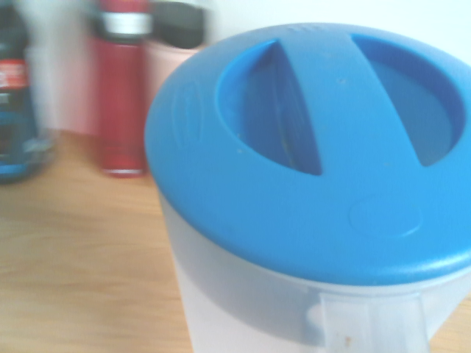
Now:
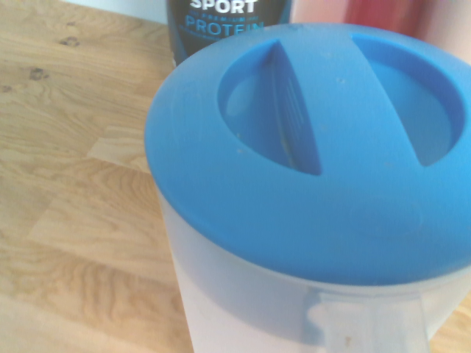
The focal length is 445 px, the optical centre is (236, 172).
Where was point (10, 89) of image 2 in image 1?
out of view
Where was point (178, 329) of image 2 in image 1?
out of view
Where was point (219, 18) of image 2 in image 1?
out of view
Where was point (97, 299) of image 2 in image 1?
out of view
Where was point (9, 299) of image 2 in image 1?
out of view
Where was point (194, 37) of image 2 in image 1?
out of view
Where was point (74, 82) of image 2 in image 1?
out of view
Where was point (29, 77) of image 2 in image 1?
out of view
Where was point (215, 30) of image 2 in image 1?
out of view
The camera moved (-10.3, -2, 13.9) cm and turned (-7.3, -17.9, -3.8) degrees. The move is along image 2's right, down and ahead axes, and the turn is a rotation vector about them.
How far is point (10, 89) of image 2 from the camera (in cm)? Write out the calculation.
Same point in image 1: out of view, so can't triangulate
Depth by eye ≈ 48.5 cm
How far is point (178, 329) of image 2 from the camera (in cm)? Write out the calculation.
Same point in image 1: out of view, so can't triangulate
Depth by eye ≈ 33.8 cm
